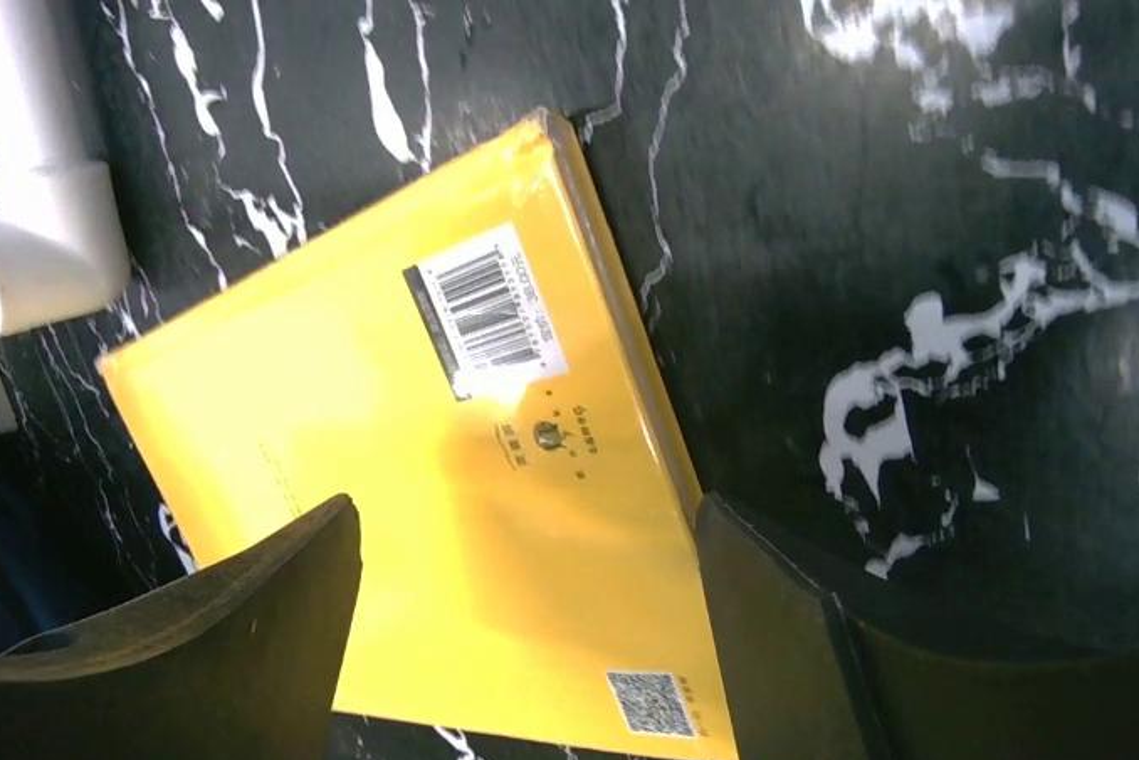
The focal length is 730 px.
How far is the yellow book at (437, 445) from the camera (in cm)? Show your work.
True size ≈ 15.4 cm
Endpoints: (326, 234), (598, 748)
Size in the image = √((598 - 326)² + (748 - 234)²) = 582 px
Depth = focal length × true size / size in the image = 730 × 15.4 / 582 = 19.3 cm
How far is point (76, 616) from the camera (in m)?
0.368
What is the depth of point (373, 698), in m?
0.257
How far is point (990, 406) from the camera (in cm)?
12.3
